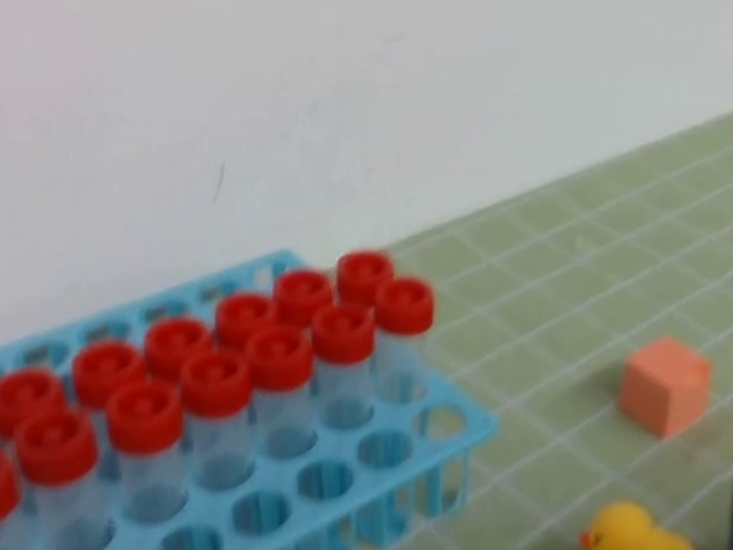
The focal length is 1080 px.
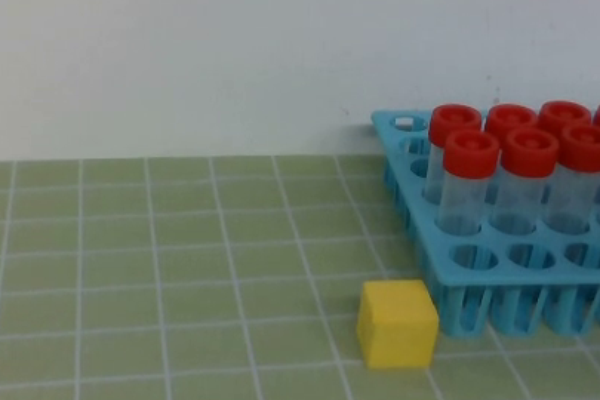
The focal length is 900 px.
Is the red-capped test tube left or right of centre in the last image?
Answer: Right.
